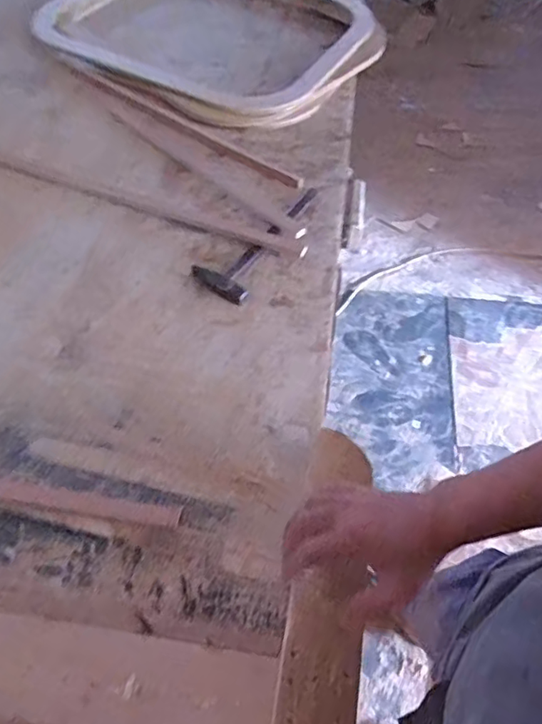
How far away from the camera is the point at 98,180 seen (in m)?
0.930

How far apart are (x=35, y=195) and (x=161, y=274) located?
0.280 meters

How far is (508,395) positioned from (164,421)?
119.9cm

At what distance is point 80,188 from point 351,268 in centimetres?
110.4

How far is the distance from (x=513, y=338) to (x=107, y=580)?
1.459m

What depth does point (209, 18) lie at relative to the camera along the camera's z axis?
4.047ft

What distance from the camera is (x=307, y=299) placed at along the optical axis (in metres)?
0.820

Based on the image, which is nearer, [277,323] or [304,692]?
[304,692]

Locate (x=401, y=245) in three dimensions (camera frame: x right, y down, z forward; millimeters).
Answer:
(467, -414, 1930)

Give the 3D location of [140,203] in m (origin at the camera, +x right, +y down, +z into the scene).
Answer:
(-0.218, -0.265, 0.904)

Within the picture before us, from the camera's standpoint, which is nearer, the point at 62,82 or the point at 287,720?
the point at 287,720

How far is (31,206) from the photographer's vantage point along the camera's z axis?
35.52 inches

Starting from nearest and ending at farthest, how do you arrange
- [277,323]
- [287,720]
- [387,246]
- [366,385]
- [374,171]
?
[287,720]
[277,323]
[366,385]
[387,246]
[374,171]

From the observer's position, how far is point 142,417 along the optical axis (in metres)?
0.696

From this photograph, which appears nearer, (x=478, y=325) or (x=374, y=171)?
(x=478, y=325)

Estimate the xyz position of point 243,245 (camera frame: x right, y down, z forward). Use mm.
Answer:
(-44, -185, 859)

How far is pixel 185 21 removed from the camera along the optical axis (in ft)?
4.019

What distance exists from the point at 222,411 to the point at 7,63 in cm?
94.8

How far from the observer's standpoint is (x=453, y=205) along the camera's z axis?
6.775 feet

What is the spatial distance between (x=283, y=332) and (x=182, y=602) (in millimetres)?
377

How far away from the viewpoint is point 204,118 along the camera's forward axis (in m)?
1.023

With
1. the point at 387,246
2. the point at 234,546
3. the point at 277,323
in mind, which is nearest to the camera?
the point at 234,546

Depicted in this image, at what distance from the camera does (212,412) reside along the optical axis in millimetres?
708
